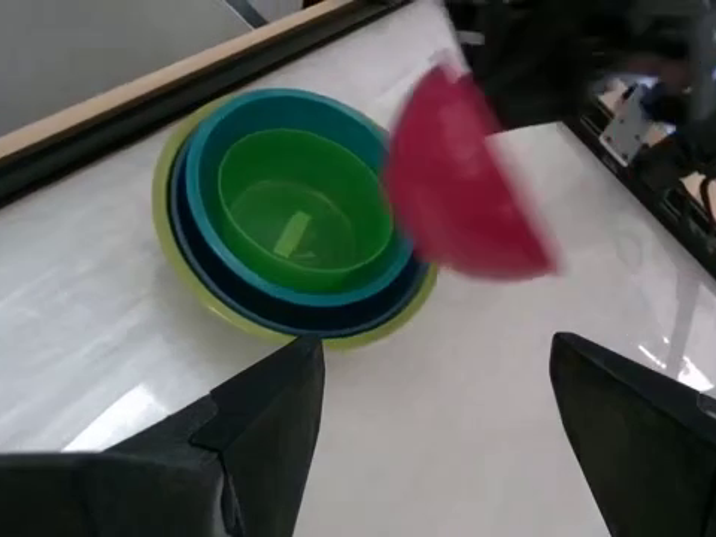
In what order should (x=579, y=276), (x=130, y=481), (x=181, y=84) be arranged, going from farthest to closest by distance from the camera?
(x=579, y=276), (x=181, y=84), (x=130, y=481)

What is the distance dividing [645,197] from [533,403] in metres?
0.359

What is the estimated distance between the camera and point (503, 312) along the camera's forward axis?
17.63 inches

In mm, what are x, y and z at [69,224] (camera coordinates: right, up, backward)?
(-192, 29, -336)

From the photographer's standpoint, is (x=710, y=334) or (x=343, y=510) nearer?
(x=343, y=510)

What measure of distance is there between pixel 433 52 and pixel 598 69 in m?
0.364

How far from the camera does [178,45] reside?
4.949 feet

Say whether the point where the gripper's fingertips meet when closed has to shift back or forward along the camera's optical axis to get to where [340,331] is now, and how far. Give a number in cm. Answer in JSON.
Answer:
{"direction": "forward", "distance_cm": 18.0}

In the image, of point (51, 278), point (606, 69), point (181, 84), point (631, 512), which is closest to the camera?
point (631, 512)

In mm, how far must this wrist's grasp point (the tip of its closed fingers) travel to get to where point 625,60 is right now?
215

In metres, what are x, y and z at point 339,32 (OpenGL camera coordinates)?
(-0.019, 0.253, -0.519)

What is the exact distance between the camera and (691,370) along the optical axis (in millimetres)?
514

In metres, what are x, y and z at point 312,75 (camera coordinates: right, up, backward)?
(-0.044, 0.190, -0.480)

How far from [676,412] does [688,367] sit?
564mm

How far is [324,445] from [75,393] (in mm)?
157

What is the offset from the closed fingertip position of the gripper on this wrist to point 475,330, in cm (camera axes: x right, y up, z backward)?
(8.7, -3.6, -31.8)

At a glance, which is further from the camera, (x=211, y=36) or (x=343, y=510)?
(x=211, y=36)

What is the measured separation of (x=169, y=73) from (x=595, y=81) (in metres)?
0.324

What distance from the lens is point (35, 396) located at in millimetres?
287

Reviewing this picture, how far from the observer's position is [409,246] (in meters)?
0.327

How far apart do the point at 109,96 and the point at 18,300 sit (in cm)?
16.4

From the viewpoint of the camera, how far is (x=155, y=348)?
12.73 inches

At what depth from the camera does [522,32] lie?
266mm

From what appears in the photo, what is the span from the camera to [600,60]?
240 mm

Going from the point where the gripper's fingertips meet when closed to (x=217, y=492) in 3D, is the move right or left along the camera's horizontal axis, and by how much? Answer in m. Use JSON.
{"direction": "left", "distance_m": 0.035}

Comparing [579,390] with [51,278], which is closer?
[579,390]

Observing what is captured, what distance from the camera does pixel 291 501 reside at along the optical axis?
0.276 feet
